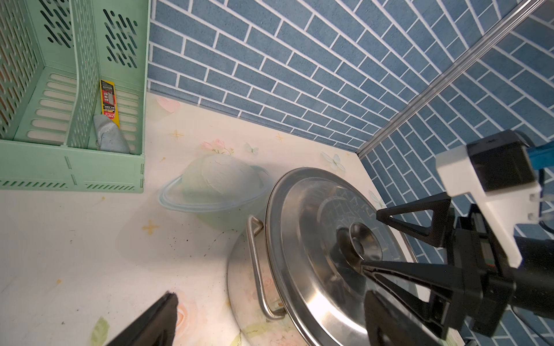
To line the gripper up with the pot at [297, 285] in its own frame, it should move 2.6 centimeters right and 8.1 centimeters down.
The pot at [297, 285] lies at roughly 19.1 centimeters from the camera.
